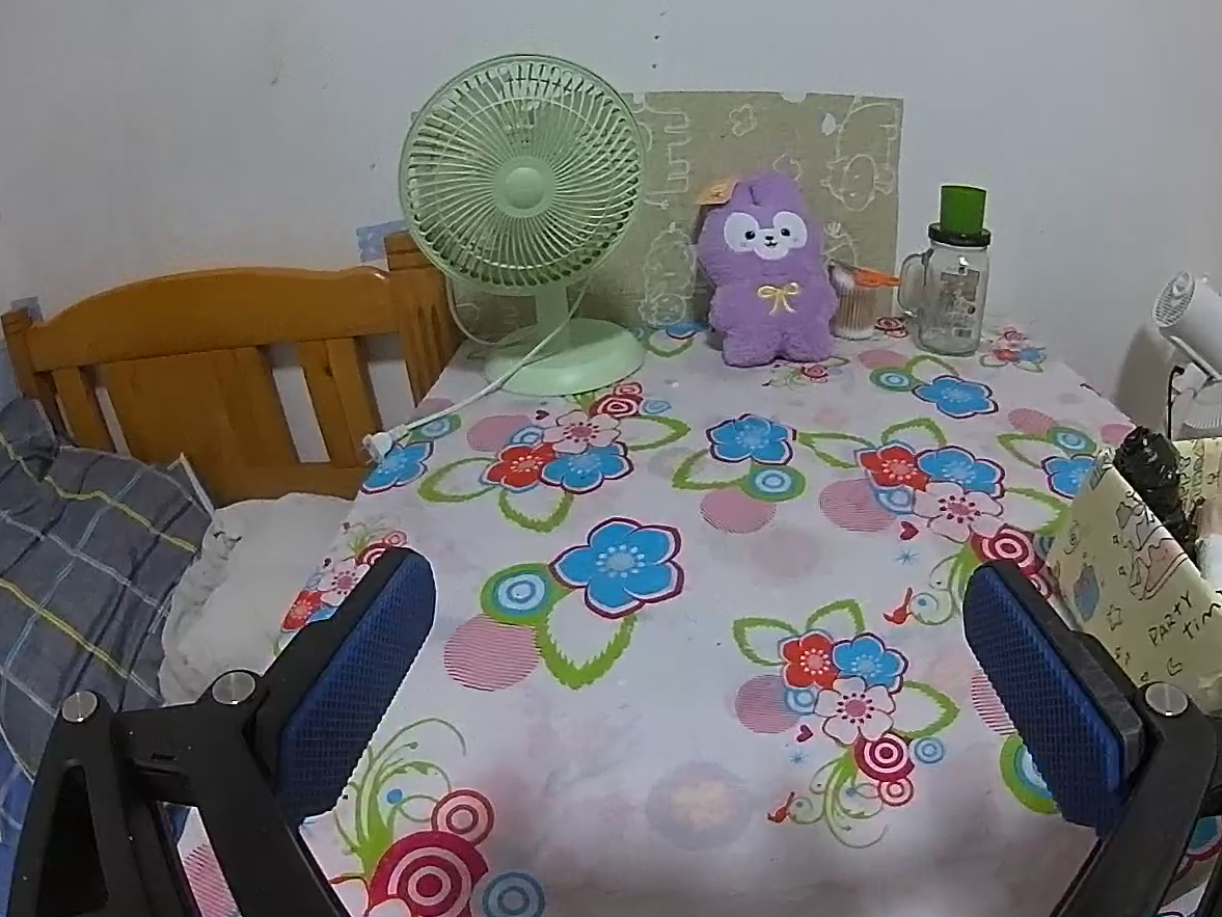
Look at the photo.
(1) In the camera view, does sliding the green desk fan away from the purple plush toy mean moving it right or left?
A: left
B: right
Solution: A
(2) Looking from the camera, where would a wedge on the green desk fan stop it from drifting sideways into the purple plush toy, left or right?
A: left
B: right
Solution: B
